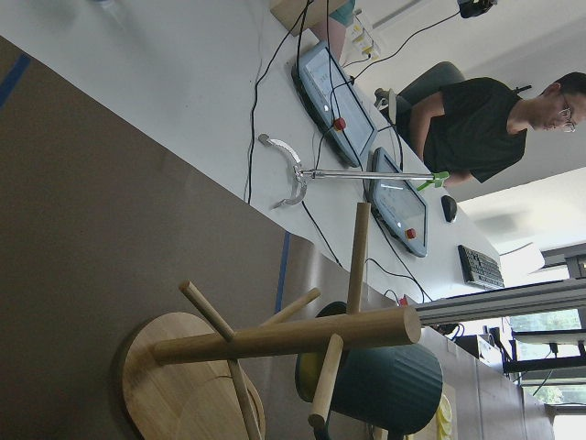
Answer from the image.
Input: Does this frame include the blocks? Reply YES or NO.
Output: NO.
Input: How far away from the viewer does the person at (485, 119) sit? No need to be exact. Use a full sentence. It may not be in the frame, in which case answer "NOT_FOUND".
Output: The camera is separated from the person at (485, 119) by 180 centimeters.
Input: Estimate the true distance between the spot at (212, 400) and the spot at (258, 133). No need to be exact. Use a full sentence.
Output: The spot at (212, 400) and the spot at (258, 133) are 54 centimeters apart.
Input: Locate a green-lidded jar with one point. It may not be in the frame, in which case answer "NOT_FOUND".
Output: NOT_FOUND
